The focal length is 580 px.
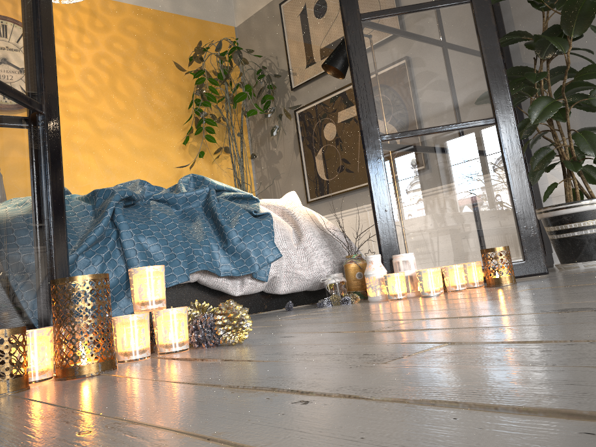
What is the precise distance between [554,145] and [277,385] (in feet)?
7.95

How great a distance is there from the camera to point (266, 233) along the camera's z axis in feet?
7.97

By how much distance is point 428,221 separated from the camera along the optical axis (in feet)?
7.77

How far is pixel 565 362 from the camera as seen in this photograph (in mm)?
623

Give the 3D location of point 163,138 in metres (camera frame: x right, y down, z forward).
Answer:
(-1.14, -0.72, 4.81)

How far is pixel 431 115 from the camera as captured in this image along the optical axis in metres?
2.40

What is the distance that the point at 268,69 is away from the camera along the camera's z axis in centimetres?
514

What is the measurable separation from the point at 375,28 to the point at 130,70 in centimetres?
287

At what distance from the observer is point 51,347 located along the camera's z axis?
1129 mm

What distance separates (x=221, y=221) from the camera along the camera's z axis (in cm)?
240

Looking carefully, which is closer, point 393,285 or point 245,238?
point 393,285

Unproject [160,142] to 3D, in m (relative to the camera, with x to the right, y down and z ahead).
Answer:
(-1.15, -0.68, 4.79)

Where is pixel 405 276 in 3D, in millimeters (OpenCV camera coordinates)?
(409, 199, 2206)

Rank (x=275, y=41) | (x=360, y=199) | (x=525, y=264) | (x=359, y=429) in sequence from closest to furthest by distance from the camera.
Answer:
(x=359, y=429) < (x=525, y=264) < (x=360, y=199) < (x=275, y=41)

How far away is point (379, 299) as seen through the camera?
223cm

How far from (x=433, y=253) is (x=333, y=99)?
7.92ft

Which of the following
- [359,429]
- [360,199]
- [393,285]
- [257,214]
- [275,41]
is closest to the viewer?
[359,429]

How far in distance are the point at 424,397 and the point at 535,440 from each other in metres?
0.16

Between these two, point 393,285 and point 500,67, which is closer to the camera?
point 393,285

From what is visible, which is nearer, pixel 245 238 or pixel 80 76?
pixel 245 238

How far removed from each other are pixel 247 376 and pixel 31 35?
1171 mm

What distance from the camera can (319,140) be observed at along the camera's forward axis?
4636 millimetres

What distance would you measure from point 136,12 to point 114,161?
1.37m
